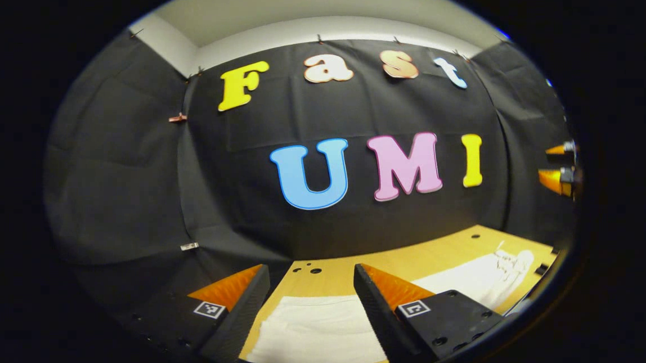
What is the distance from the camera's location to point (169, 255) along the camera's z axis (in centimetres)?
52.4

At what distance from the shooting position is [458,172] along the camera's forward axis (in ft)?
2.60

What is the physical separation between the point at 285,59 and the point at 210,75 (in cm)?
52.8

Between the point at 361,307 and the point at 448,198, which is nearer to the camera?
the point at 361,307

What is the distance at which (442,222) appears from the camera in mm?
812

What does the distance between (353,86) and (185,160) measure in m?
0.99

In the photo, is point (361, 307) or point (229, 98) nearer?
point (361, 307)

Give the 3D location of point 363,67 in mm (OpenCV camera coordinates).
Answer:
(227, -678, 752)

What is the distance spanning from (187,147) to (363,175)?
960mm

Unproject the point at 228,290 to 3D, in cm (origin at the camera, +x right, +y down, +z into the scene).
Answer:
(-6.3, 8.5, 8.9)

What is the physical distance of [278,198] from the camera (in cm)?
81.0

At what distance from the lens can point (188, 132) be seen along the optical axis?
79.0 centimetres

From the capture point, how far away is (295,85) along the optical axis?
0.77 m

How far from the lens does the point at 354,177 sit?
2.622ft

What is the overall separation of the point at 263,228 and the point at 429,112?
1.09m

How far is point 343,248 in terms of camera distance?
0.85 metres

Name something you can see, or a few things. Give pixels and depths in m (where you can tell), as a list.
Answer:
- table (339, 275): 0.693 m
- white trousers (316, 334)
